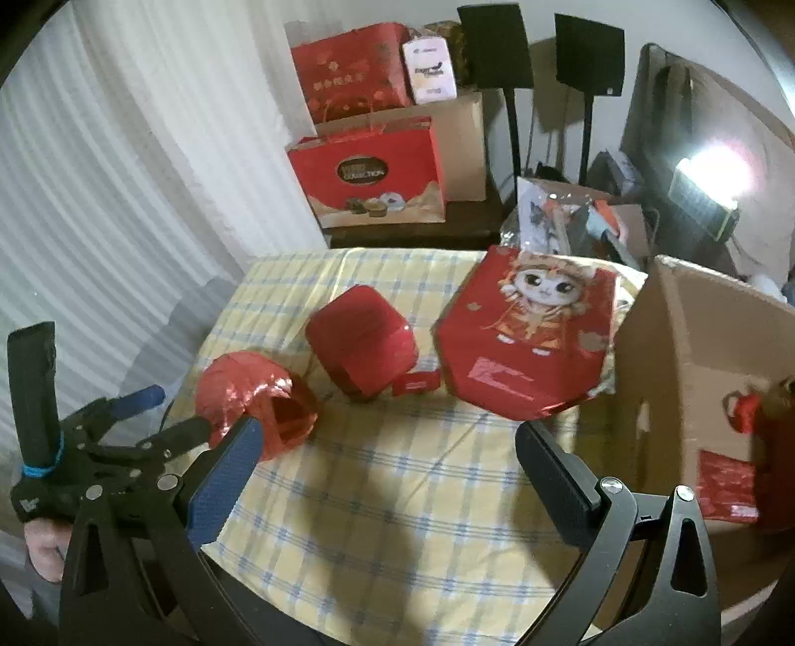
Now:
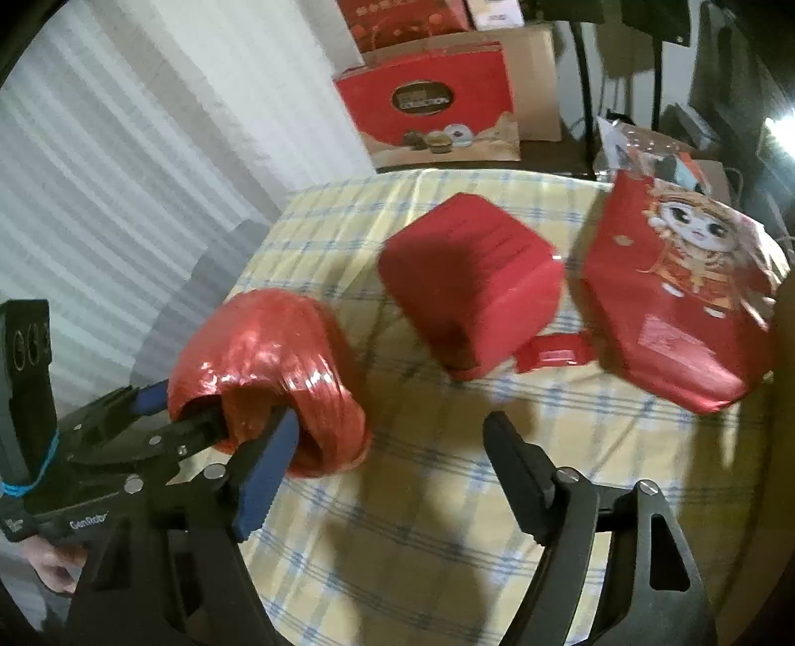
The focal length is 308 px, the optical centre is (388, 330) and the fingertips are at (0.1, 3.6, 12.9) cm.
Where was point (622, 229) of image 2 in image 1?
[476, 298]
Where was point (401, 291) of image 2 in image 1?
[317, 348]
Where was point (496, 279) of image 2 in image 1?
[366, 342]
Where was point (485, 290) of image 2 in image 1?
[359, 349]
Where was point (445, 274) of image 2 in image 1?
[338, 339]
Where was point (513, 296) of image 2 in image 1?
[377, 352]
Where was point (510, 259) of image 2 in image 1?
[374, 330]
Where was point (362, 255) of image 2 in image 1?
[301, 318]
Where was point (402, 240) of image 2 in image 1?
[319, 315]
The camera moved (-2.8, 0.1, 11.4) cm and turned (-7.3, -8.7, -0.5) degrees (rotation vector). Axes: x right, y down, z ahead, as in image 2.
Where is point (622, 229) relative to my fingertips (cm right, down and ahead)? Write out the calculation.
In image 1: (476, 298)
Lens distortion: too large to triangulate
Estimated depth ~ 15.1 cm
Right of the camera ~ 15.4 cm
Down from the camera ~ -6.6 cm
Offset = (right, down, depth) - fingertips = (15.4, -6.6, 15.1) - (0.1, 3.6, 12.9) = (15.3, -10.2, 2.2) cm
Would the fingertips close on that exact spot? no
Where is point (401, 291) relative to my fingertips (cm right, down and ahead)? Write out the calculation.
In image 1: (317, 348)
Lens distortion: too large to triangulate
Estimated depth ~ 14.7 cm
Right of the camera = (x - centre x) * depth / focal length = (401 - 388) * 14.7 / 308 = 0.6 cm
Down from the camera = (y - centre y) * depth / focal length = (291 - 330) * 14.7 / 308 = -1.9 cm
Offset = (right, down, depth) - fingertips = (0.6, -1.9, 14.7) - (0.1, 3.6, 12.9) = (0.5, -5.5, 1.8) cm
Would the fingertips close on that exact spot? no
